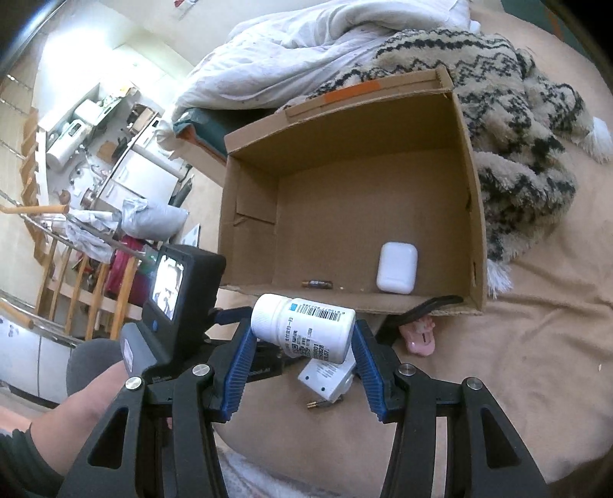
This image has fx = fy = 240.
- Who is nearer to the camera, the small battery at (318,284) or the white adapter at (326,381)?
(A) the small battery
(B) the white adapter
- B
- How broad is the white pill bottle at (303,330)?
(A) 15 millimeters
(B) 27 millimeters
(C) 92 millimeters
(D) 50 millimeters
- B
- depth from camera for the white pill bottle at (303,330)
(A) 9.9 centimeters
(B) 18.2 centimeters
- A
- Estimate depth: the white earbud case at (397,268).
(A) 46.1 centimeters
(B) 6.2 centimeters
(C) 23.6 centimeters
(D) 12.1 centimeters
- C
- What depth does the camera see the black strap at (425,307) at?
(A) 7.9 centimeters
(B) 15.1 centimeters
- B
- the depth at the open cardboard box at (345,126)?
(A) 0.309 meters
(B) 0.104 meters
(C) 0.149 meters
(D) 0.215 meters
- D
